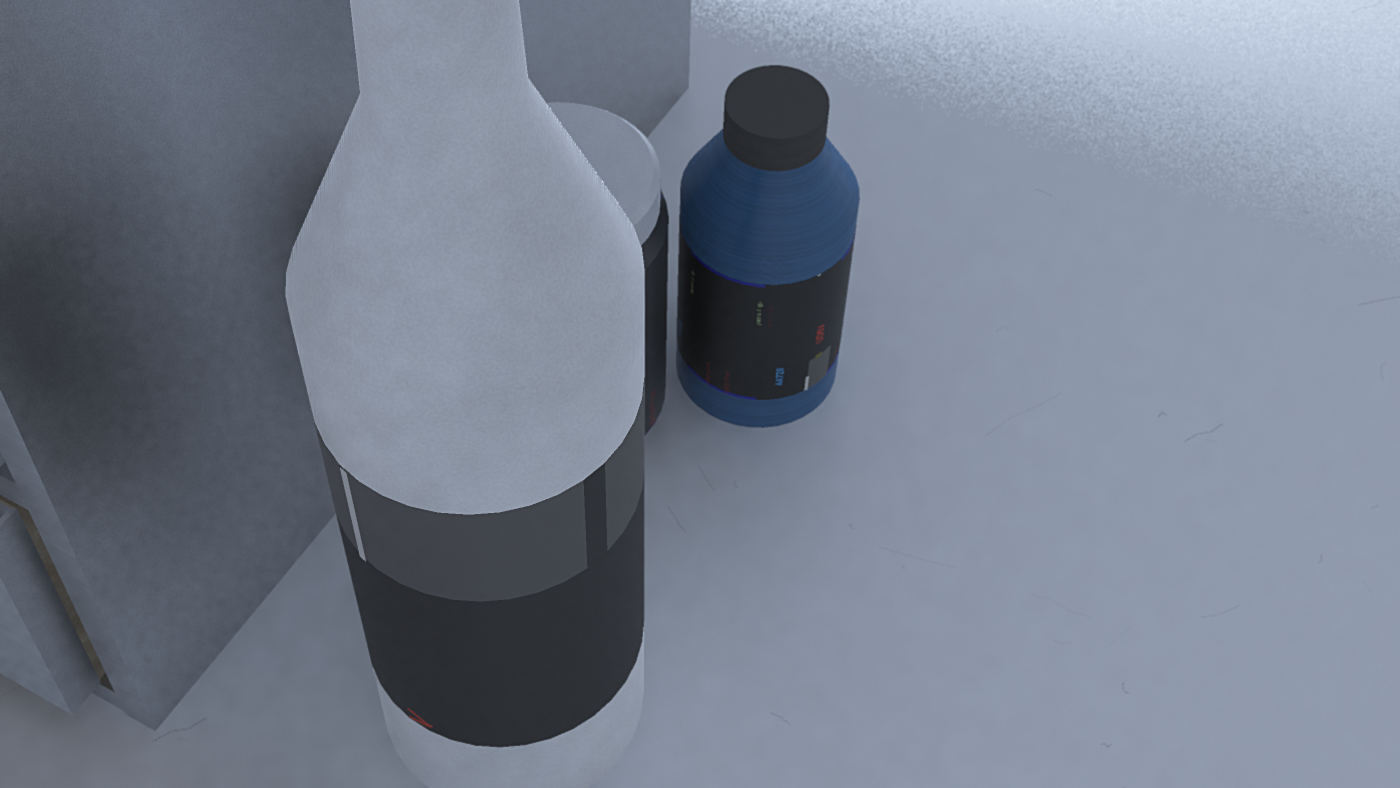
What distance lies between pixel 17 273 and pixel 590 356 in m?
0.125

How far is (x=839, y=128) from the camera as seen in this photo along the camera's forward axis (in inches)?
26.93

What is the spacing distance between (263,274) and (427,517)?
0.112 meters

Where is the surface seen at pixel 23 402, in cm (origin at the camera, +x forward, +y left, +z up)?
(40.9, 15.1, -0.2)

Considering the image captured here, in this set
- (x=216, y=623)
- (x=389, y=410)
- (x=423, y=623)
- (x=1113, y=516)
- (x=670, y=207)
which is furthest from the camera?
(x=670, y=207)

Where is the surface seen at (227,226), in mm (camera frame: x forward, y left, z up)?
(453, 117, 41)

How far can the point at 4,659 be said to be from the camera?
1.672 ft

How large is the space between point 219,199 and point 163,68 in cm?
4.7

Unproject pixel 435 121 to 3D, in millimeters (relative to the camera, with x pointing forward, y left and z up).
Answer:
(334, 48, 50)

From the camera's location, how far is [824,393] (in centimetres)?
60.2

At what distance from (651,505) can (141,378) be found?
0.602 feet

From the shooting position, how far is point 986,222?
0.657 m

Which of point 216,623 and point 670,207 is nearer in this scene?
point 216,623

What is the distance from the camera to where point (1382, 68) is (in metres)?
0.712

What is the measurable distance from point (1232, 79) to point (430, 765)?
1.347ft

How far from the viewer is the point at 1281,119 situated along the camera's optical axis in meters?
0.693

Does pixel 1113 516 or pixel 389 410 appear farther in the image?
pixel 1113 516

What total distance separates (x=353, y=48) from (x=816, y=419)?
0.677 feet

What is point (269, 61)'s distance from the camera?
1.442ft

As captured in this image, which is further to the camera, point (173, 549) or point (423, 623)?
point (173, 549)

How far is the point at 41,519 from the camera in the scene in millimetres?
446

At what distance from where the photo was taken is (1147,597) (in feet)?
1.846

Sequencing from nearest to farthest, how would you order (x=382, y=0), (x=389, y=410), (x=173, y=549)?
(x=382, y=0), (x=389, y=410), (x=173, y=549)
